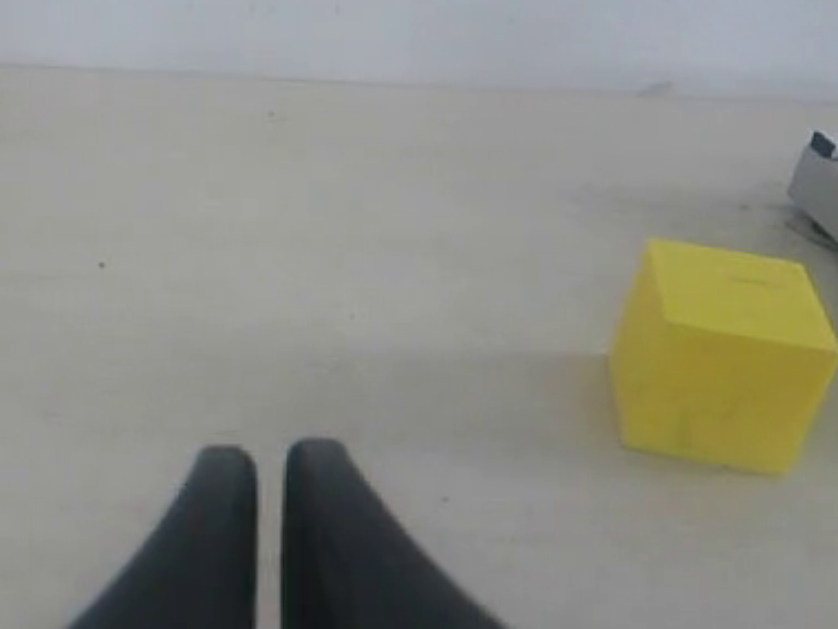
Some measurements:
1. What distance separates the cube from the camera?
The cube lies at roughly 38.9 cm from the camera.
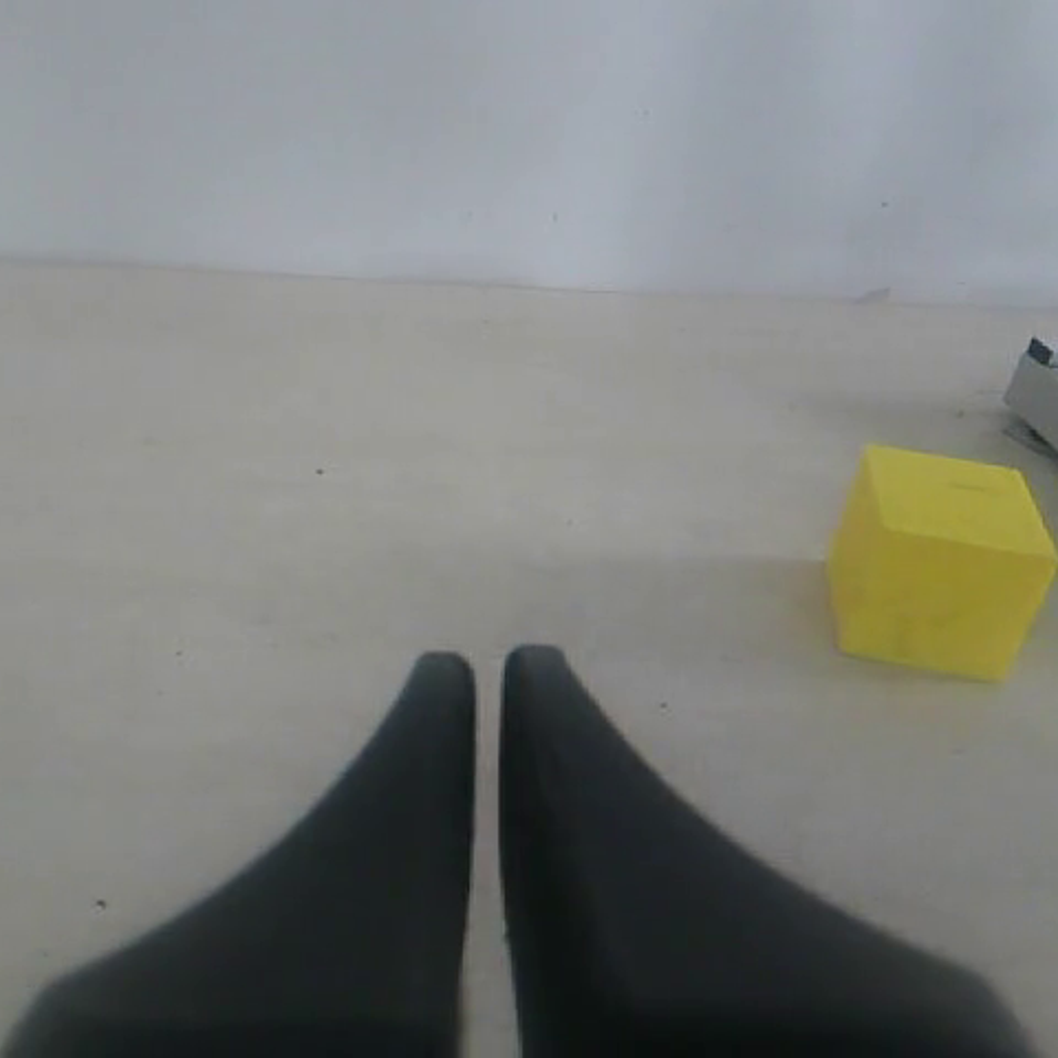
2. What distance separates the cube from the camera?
The cube lies at roughly 38.9 cm from the camera.
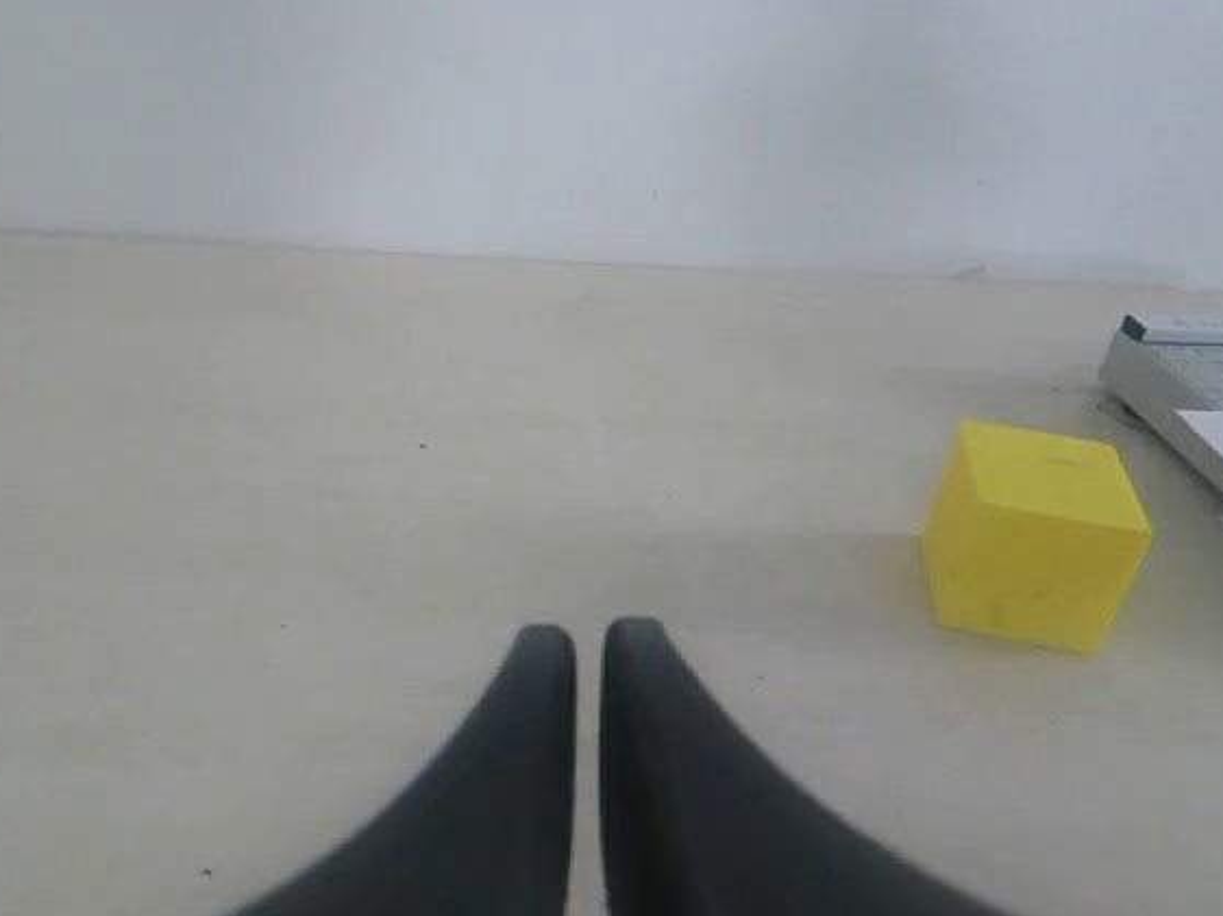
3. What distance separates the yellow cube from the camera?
The yellow cube lies at roughly 38.9 cm from the camera.
